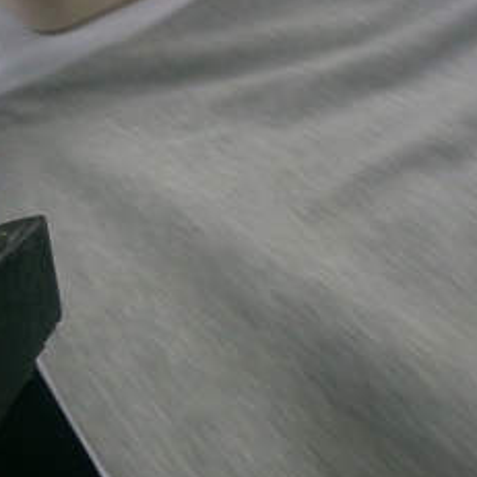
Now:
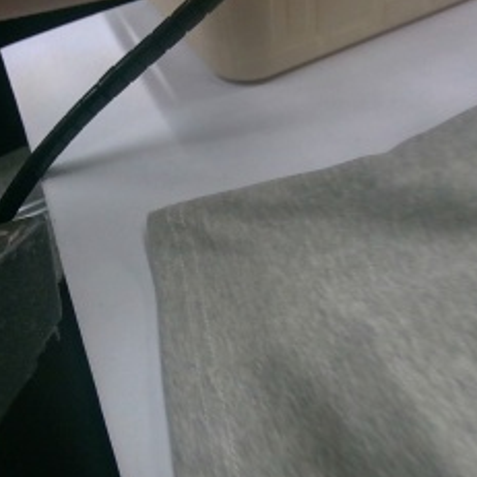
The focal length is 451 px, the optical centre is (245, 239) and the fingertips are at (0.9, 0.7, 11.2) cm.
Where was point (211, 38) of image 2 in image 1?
out of view
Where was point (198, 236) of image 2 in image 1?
[9, 115]
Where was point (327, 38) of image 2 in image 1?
out of view
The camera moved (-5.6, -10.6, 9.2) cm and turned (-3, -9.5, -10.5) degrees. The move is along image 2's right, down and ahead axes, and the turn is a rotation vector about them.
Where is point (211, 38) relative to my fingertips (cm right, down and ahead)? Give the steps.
Same point in image 1: out of view, so can't triangulate
Depth ≈ 24.6 cm
Right of the camera = (x − centre x) × depth / focal length = (211 − 245) × 24.6 / 451 = -1.9 cm
Down from the camera = (y − centre y) × depth / focal length = (38 − 239) × 24.6 / 451 = -11.0 cm
From the fingertips = (right, down, depth) − fingertips = (-1.9, -11.0, 24.6) − (0.9, 0.7, 11.2) = (-2.8, -11.7, 13.4) cm
Between the fingers? no
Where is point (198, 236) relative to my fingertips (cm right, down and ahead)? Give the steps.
Same point in image 1: (9, 115)
Lens distortion: small
Corrected for the turn = (9, 115) rotated by (3, 9.5, 10.5) degrees = (120, 66)
Disparity in y = 66 − 236 = -170 px
Pixels from centre = 66 − 239 = -173 px
Depth = (focal length × move down − pixels from centre × move ahead) / disparity = (451 × (-10.6) − (-173) × 9.2) / (-170) = (-4780.6 − (-1591.6)) / (-170) = -3189 / (-170) = 18.8 cm
Right of the camera = (x − centre x) × depth / focal length = (198 − 245) × 18.8 / 451 = -2.0 cm
Down from the camera = (y − centre y) × depth / focal length = (236 − 239) × 18.8 / 451 = -0.1 cm
From the fingertips = (right, down, depth) − fingertips = (-2.0, -0.1, 18.8) − (0.9, 0.7, 11.2) = (-2.9, -0.8, 7.6) cm
Between the fingers? no
